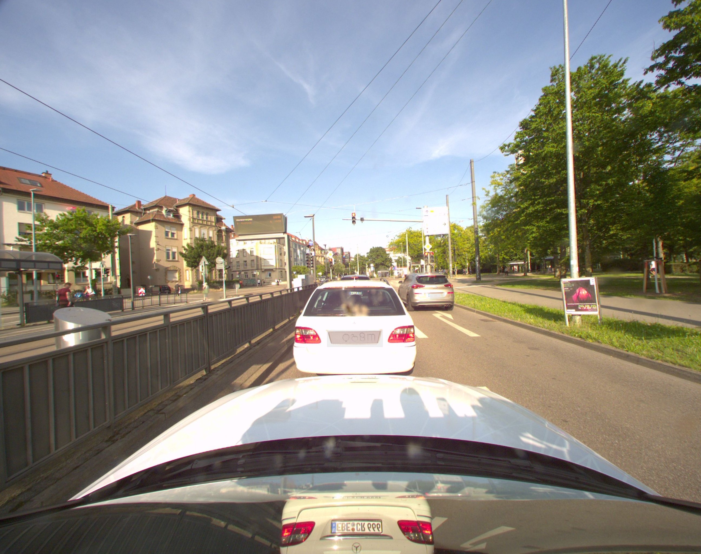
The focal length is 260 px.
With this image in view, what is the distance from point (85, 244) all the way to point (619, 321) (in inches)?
1772

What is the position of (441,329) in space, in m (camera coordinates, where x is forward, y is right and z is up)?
(7.33, 2.41, -1.49)

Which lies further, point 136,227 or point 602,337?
point 136,227

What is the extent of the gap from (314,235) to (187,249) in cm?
3637

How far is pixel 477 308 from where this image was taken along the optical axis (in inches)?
417

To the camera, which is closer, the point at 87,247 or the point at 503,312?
the point at 503,312

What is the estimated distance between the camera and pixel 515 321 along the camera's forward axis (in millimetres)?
7763

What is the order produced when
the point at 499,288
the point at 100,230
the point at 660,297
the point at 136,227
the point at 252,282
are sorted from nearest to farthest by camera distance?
the point at 660,297 < the point at 499,288 < the point at 100,230 < the point at 136,227 < the point at 252,282

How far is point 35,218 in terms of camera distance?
1260 inches

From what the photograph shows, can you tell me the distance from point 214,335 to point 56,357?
5.32 meters

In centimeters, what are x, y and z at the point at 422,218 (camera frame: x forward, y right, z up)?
(1883, 485, 407)

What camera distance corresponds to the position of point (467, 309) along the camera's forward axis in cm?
1106

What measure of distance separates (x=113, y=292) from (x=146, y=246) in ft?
53.7

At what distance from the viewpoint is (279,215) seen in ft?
28.1

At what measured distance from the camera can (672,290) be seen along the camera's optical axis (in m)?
11.9

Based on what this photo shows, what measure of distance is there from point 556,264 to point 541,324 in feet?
91.4

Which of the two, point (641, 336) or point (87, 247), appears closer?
point (641, 336)

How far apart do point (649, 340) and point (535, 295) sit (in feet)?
28.3

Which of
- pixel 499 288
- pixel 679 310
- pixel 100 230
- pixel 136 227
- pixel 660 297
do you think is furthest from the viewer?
pixel 136 227

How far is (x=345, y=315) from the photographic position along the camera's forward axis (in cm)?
342

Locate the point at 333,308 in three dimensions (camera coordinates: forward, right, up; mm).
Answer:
(3677, -313, -458)

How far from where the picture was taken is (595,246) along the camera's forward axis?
615 inches

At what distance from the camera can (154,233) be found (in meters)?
43.9
